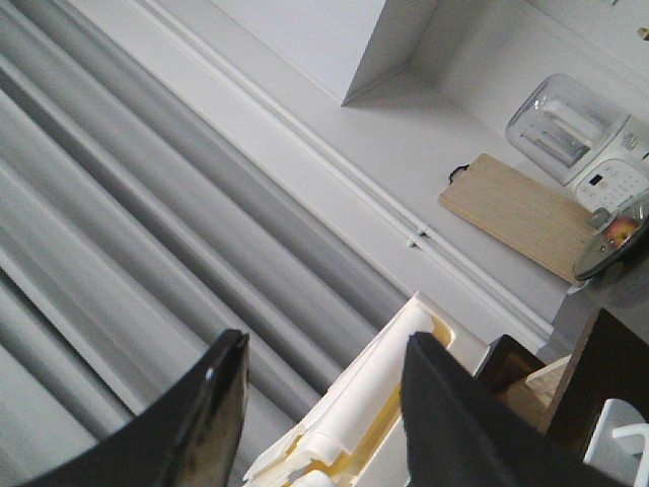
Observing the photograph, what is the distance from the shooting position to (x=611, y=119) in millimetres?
1169

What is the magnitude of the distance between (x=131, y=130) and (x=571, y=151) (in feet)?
3.345

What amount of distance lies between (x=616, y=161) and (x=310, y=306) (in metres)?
0.718

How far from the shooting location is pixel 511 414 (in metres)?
0.081

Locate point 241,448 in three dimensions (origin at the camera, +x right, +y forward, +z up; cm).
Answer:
(-13.3, 80.5, -36.0)

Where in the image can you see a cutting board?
(522, 213)

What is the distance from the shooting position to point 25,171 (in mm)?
957

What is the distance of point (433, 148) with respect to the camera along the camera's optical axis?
138.8cm

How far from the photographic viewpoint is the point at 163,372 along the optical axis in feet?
2.765

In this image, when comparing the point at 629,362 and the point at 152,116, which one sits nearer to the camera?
the point at 629,362

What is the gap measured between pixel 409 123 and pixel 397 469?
120.5cm

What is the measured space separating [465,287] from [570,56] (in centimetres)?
69.4

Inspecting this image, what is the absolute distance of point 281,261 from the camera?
3.345ft

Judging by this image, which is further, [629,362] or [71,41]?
[71,41]

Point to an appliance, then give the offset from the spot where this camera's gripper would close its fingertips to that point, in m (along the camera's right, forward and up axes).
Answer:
[568, 132], offset (0.573, 1.069, 0.247)

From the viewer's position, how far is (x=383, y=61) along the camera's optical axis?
1.412 metres

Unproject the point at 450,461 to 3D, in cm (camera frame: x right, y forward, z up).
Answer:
(2.0, 8.0, -3.8)

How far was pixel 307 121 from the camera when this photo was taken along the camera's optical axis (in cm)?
129.9

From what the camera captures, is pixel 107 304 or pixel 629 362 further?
pixel 107 304
